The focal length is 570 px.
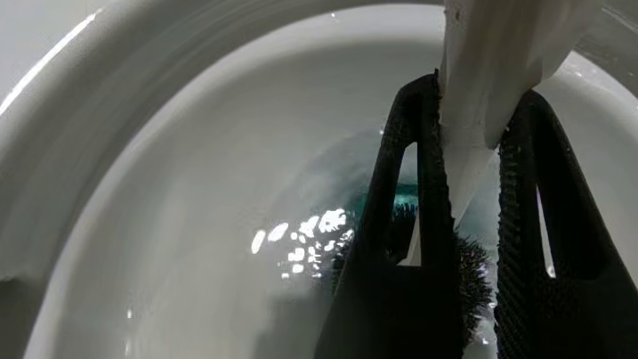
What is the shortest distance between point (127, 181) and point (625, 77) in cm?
21.4

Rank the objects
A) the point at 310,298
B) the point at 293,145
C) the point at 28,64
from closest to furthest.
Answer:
the point at 28,64 < the point at 293,145 < the point at 310,298

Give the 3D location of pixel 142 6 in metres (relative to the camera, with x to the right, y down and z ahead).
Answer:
(-0.057, -0.057, 0.193)

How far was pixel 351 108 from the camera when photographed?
29.2 centimetres

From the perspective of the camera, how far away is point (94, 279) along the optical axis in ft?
0.800

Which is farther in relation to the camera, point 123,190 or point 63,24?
point 123,190

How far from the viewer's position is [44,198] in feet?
0.681

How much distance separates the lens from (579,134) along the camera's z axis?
260 millimetres

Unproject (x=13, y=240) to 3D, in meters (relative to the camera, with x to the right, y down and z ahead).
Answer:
(-0.096, 0.019, 0.203)

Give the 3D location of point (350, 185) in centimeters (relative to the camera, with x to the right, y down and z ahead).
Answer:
(1.9, 0.3, 34.2)

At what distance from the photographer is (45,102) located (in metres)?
0.189

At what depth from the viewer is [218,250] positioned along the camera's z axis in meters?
0.291

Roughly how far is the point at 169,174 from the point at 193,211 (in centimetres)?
2.5

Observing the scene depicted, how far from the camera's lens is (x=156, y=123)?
0.242 m

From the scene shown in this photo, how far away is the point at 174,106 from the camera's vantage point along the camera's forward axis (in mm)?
243

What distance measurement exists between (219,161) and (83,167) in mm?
67

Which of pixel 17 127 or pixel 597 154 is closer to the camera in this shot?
pixel 17 127

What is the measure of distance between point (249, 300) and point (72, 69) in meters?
0.155

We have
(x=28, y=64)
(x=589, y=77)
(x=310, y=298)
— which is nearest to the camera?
(x=28, y=64)

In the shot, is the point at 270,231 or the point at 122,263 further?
the point at 270,231

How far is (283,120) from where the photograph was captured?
0.927 feet

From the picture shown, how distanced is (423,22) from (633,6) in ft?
0.289

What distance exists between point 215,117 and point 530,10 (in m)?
0.191
